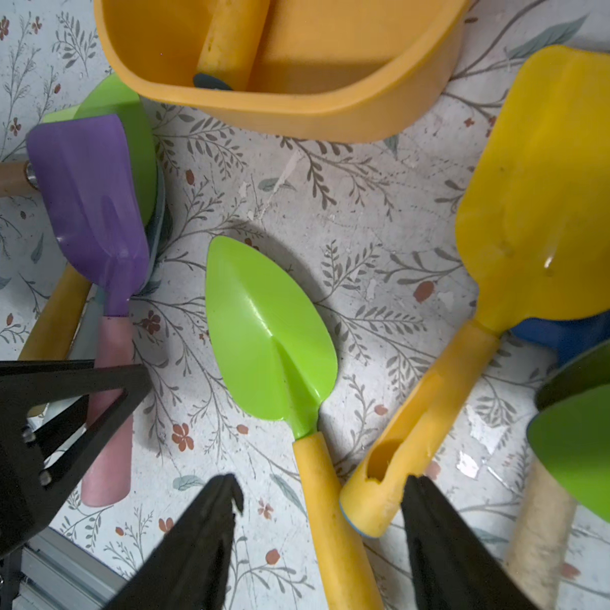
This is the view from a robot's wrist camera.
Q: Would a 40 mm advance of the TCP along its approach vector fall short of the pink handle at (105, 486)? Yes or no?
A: yes
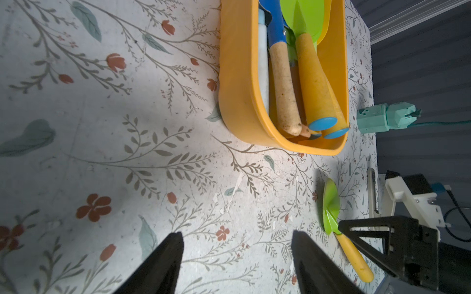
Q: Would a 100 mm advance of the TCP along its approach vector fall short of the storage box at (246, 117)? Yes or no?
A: no
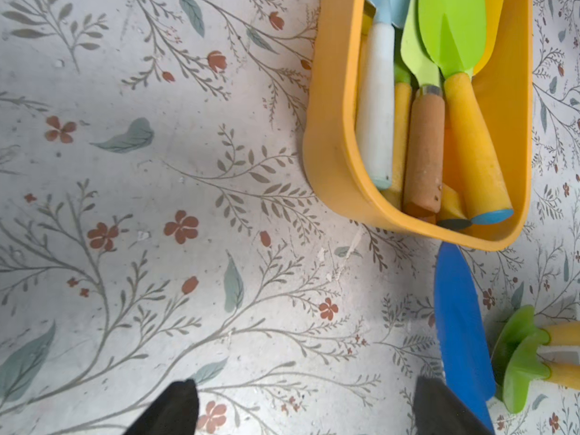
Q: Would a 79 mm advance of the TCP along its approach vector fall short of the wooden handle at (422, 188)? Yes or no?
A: yes
